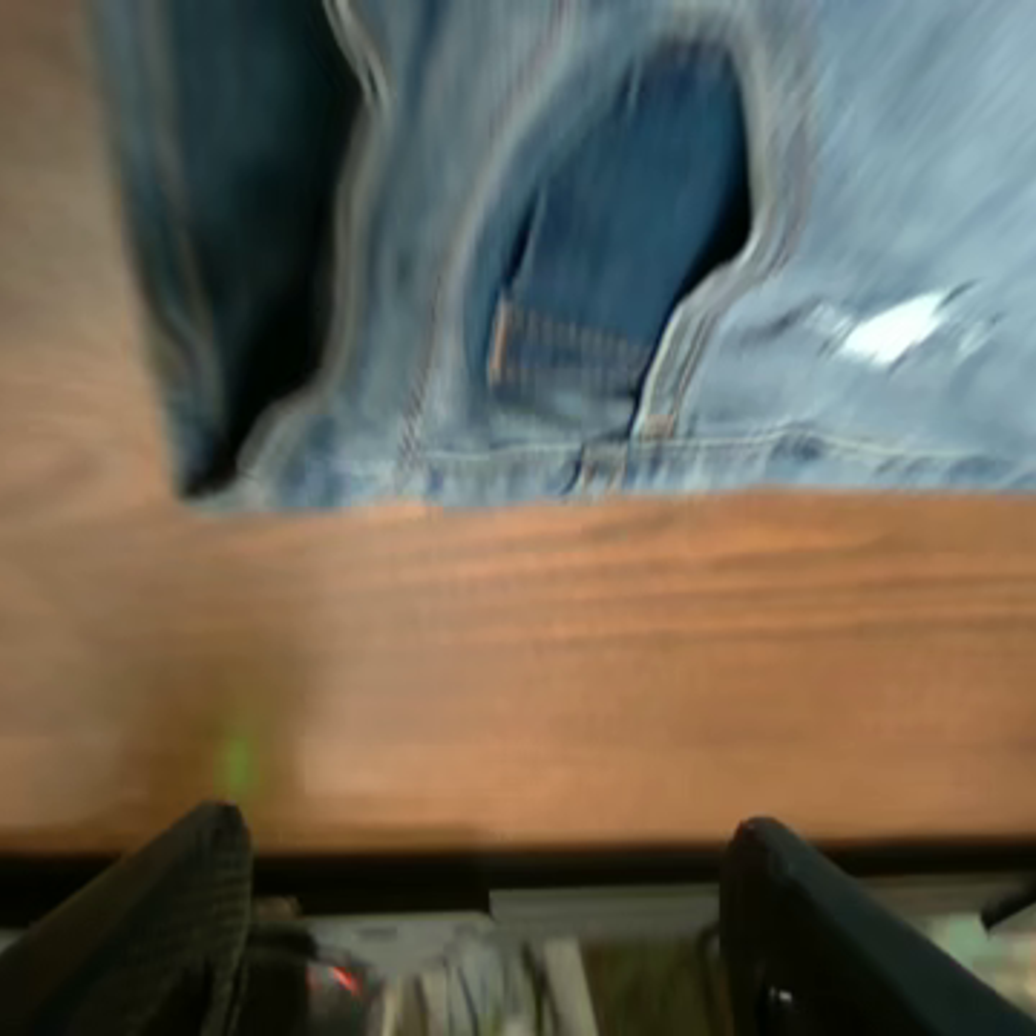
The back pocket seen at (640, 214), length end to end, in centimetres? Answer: 6.9 cm
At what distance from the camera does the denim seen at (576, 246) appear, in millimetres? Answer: 165 mm
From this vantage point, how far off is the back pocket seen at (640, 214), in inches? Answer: 6.4 in
